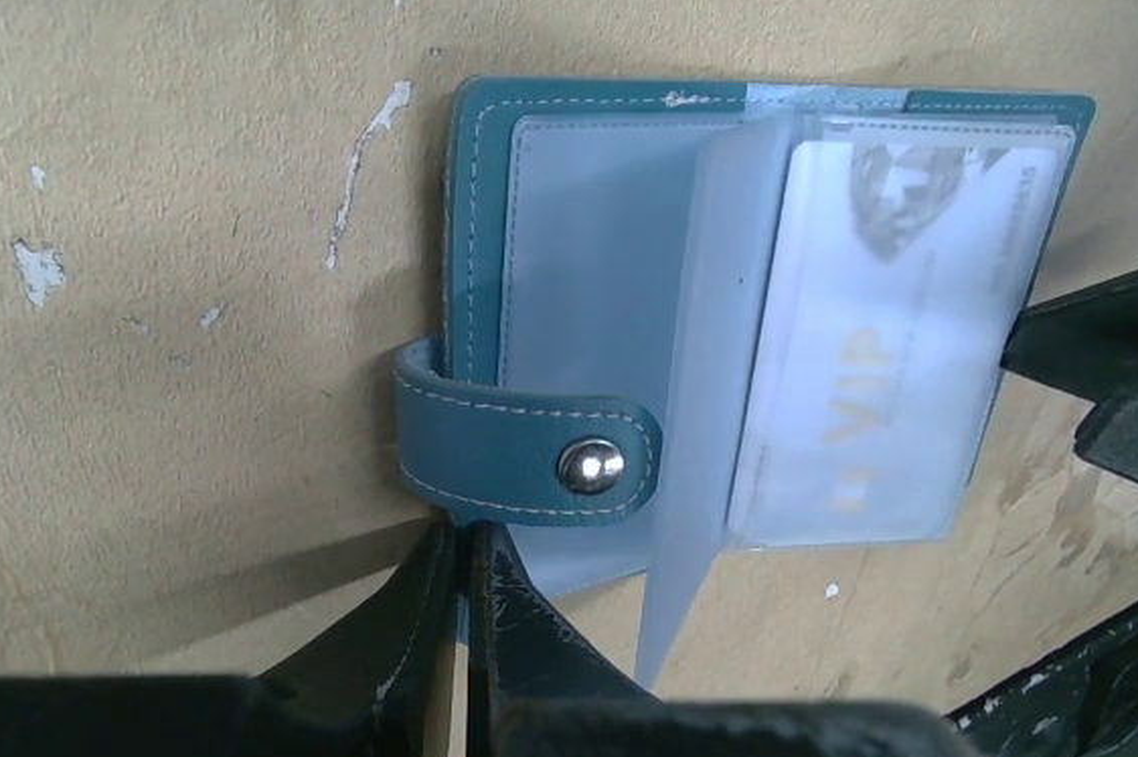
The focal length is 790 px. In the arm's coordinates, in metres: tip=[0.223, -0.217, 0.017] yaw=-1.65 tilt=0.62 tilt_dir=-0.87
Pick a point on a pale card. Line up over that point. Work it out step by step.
Pale card: pixel (875, 349)
Going straight down, the gripper lands at: (453, 522)
Error right in the image: about 0.092 m
Error up in the image: about 0.026 m
Image right, in the arm's axes = (cos(yaw), sin(yaw)) = (cos(-1.65), sin(-1.65)) = (-0.079, -0.997)
Image up, in the arm's axes = (-sin(yaw), cos(yaw)) = (0.997, -0.079)
Move = error right * image right + error up * image up = 0.092 * (-0.079, -0.997) + 0.026 * (0.997, -0.079) = (0.019, -0.094) m
New position = tip + move = (0.223, -0.217) + (0.019, -0.094) = (0.242, -0.311) m
Distance to move = sqrt(0.019^2 + (-0.094)^2) = 0.096 m
Lined up already (within 0.02 m)? 0.096 >= 0.02, so no
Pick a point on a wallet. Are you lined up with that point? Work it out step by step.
Wallet: pixel (541, 450)
Going straight down, the gripper lands at: (453, 522)
Error right in the image: about 0.002 m
Error up in the image: about 0.029 m
Image right, in the arm's axes = (cos(yaw), sin(yaw)) = (cos(-1.65), sin(-1.65)) = (-0.079, -0.997)
Image up, in the arm's axes = (-sin(yaw), cos(yaw)) = (0.997, -0.079)
Move = error right * image right + error up * image up = 0.002 * (-0.079, -0.997) + 0.029 * (0.997, -0.079) = (0.029, -0.004) m
New position = tip + move = (0.223, -0.217) + (0.029, -0.004) = (0.252, -0.221) m
Distance to move = sqrt(0.029^2 + (-0.004)^2) = 0.029 m
Lined up (within 0.02 m)? 0.029 >= 0.02, so no
